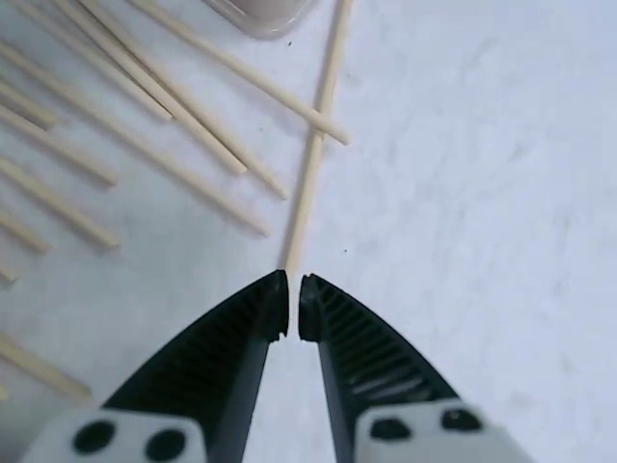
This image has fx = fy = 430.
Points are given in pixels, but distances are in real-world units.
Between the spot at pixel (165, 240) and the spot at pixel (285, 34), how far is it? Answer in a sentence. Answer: It comes to 11.1 centimeters.
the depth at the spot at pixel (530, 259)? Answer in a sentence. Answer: I'd say 20.7 centimeters.
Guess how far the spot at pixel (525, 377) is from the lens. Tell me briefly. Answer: Looks like 19.6 centimeters.
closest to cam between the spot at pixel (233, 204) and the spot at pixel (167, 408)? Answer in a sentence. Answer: The spot at pixel (167, 408) is closer.
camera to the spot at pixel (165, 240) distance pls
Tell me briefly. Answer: Estimated at 18.0 centimeters.
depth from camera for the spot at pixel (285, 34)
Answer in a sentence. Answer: I'd say 20.5 centimeters.
